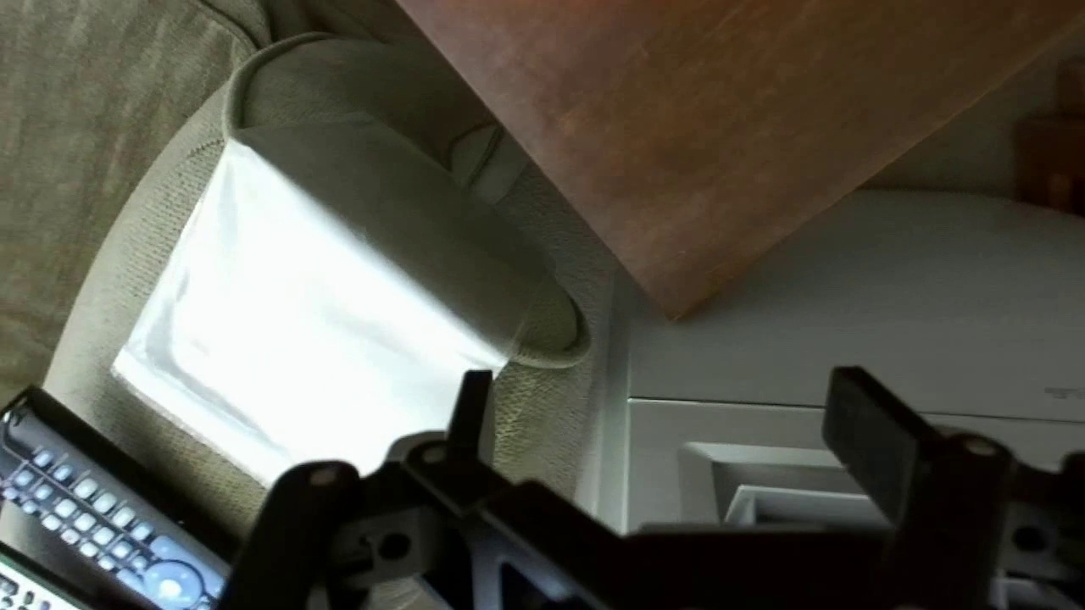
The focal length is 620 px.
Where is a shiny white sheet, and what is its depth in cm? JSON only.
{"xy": [314, 330], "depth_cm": 26.0}
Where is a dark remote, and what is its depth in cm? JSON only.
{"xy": [102, 508], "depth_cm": 26.2}
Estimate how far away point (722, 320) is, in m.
0.373
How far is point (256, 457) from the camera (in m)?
0.269
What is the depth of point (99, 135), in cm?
55.0
